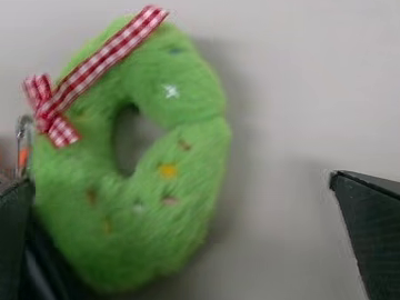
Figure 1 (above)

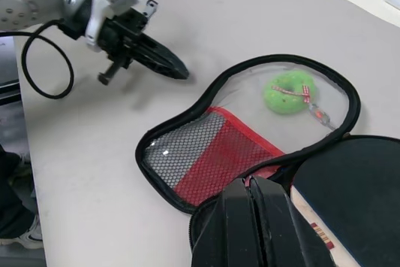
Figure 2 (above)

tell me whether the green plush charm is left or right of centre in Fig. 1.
Left
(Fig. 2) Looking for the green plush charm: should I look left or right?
Right
